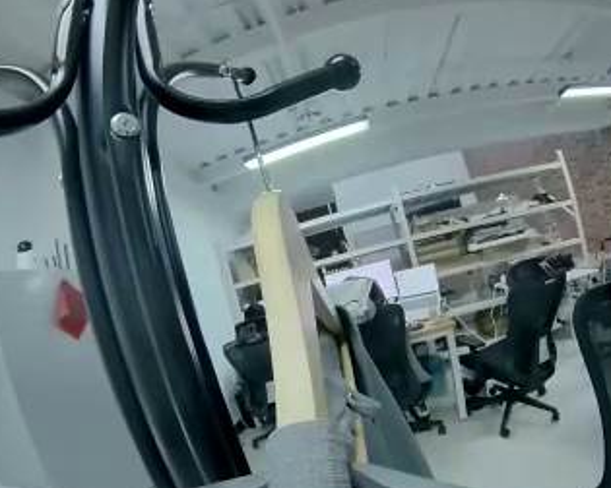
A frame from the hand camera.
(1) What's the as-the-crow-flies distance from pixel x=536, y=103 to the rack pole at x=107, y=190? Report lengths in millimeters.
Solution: 4398
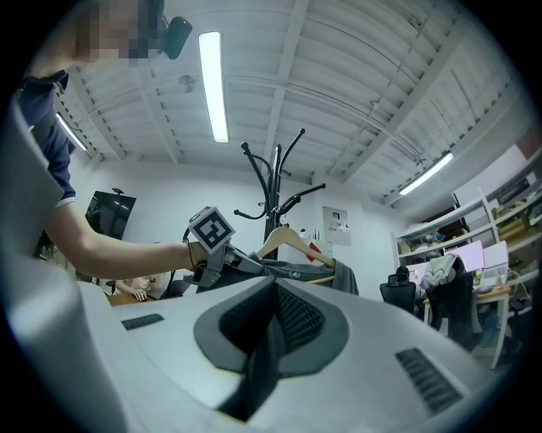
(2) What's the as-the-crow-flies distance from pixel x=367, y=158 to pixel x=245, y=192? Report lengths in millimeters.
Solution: 1966
